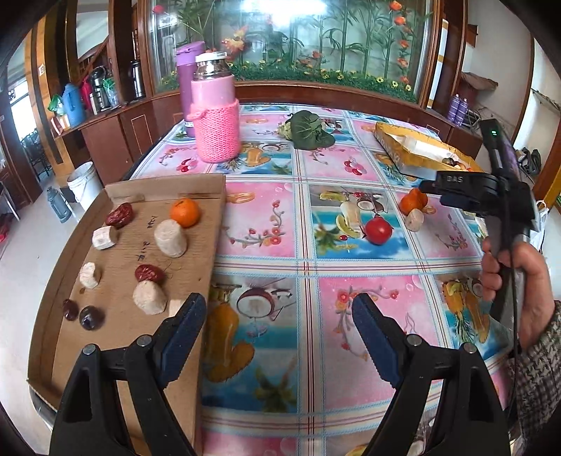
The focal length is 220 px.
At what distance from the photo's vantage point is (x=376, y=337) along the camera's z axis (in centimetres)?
8.0

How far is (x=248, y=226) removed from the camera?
251mm

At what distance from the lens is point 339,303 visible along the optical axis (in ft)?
0.622

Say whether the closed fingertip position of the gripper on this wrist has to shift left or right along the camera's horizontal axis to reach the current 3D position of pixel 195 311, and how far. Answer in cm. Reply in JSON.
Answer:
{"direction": "left", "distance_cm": 4.1}

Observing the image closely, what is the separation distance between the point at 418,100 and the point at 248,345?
5.421 ft

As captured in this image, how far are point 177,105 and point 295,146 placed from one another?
3.822ft

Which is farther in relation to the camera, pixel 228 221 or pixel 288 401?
pixel 228 221

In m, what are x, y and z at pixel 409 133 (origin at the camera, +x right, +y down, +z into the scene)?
(0.337, -0.265, 0.440)

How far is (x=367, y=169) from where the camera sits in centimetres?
34.6

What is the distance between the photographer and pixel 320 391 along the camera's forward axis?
0.448 ft

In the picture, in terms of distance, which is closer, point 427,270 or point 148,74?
point 427,270

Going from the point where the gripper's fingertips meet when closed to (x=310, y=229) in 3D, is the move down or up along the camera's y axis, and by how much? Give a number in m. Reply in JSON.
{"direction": "up", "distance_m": 0.042}

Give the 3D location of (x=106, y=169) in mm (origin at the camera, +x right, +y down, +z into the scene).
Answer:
(-1317, -506, 1190)

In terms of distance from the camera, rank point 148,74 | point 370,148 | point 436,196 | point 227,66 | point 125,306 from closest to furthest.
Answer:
point 125,306
point 227,66
point 436,196
point 370,148
point 148,74

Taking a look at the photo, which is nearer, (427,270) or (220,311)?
(220,311)

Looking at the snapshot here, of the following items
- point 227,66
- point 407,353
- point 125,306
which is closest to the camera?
point 407,353

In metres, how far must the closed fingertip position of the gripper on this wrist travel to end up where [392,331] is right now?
0.073

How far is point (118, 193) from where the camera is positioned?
0.840 ft

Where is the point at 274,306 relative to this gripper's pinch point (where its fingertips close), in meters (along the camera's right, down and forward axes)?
(-0.005, 0.028, 0.057)

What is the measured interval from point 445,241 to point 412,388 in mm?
284

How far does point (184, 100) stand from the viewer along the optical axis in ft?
1.192

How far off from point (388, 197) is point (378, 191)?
1.8 cm

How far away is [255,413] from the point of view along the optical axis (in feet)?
0.405

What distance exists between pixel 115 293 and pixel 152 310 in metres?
0.063

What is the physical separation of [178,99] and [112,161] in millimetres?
669

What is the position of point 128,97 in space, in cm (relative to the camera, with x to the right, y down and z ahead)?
(-104.2, -96.0, 98.2)

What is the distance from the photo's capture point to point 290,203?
0.913ft
